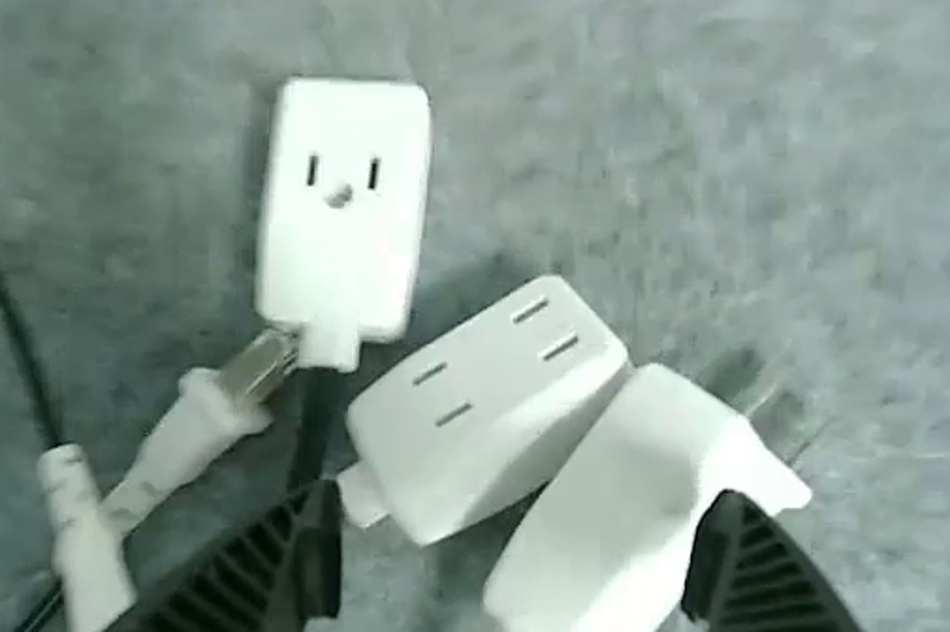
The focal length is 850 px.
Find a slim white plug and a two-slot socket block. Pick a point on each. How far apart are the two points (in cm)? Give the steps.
Slim white plug: at (211, 420), depth ≈ 15.9 cm
Two-slot socket block: at (465, 407), depth ≈ 15.1 cm
Gap in the image plane ≈ 4.7 cm
Depth gap = 15.9 − 15.1 = 0.8 cm
Straight-line distance = √(gap in the image plane² + depth gap²) = √(4.7² + 0.8²) = 4.8 cm
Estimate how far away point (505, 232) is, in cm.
18.1
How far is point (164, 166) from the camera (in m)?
0.190
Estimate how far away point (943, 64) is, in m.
0.179
